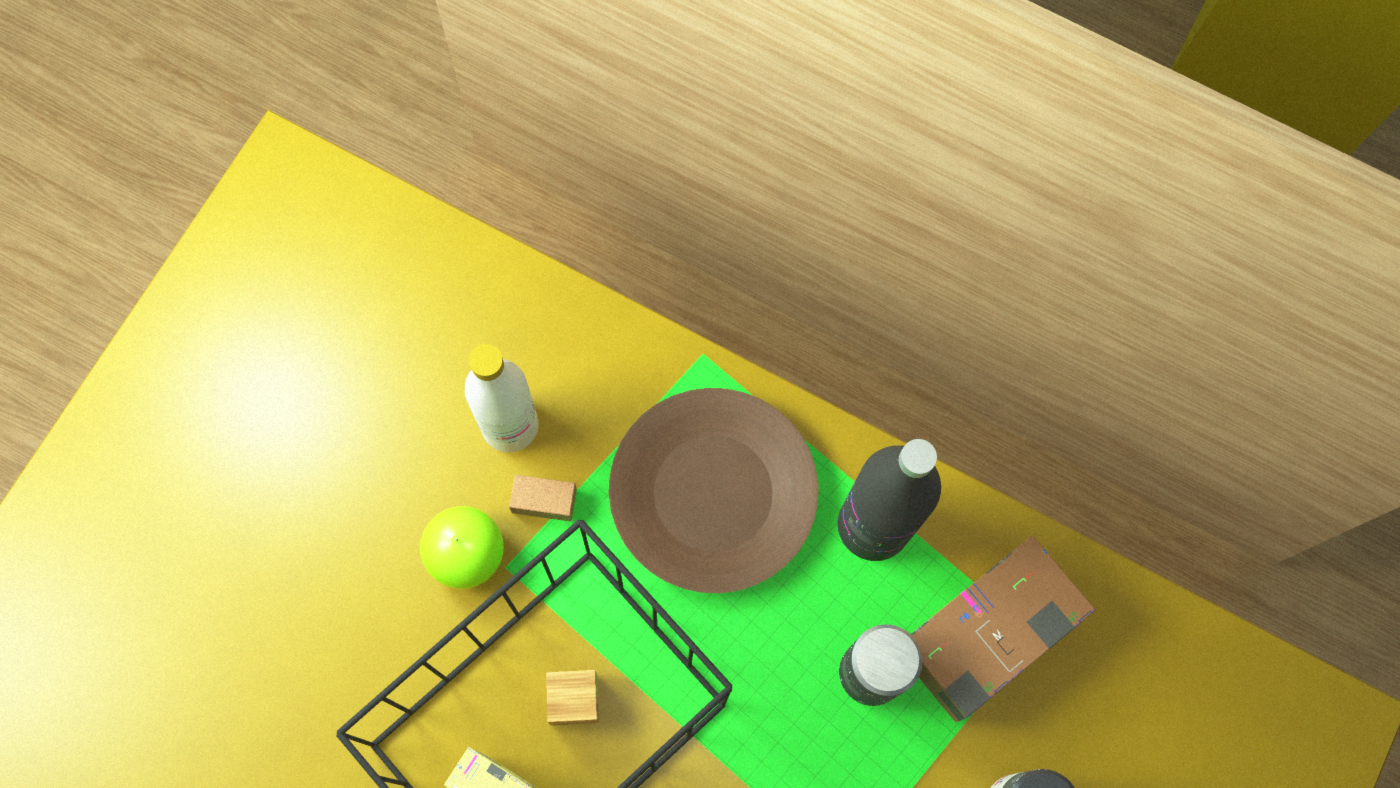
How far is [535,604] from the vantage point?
1.60 meters

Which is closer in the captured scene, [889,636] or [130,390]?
[889,636]

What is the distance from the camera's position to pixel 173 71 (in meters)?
2.56

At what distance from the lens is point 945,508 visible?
1647mm

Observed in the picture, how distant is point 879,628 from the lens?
1489 mm

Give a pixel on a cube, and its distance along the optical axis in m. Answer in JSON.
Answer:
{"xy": [572, 697], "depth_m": 1.539}

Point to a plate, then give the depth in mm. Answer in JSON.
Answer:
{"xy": [713, 490], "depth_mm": 1642}

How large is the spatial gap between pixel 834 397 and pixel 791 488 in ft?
2.67

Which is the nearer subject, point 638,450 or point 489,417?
point 489,417

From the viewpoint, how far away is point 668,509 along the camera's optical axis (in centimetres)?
163.5

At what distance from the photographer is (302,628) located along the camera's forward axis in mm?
1600

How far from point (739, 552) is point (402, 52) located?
1.30m

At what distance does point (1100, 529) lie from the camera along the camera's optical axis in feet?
7.83

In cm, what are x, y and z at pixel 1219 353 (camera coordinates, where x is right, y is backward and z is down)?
(59.8, -183.8, -4.7)

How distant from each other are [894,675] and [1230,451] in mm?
808

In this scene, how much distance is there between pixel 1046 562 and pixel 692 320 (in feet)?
3.29

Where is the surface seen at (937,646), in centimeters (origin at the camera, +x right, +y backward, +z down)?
(22.9, -154.2, 24.4)

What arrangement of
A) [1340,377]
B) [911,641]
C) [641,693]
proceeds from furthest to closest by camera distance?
[1340,377] → [641,693] → [911,641]

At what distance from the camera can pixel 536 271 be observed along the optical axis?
1.71 metres
